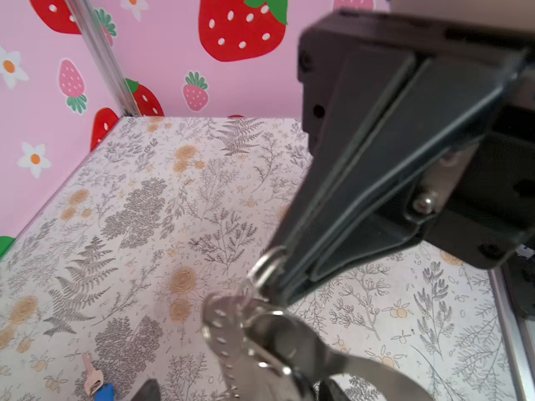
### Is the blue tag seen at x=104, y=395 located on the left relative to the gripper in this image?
yep

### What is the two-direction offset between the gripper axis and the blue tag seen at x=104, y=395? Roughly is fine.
Go 15 cm to the left and 20 cm down.

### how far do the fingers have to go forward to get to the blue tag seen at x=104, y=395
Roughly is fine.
Something like 14 cm.

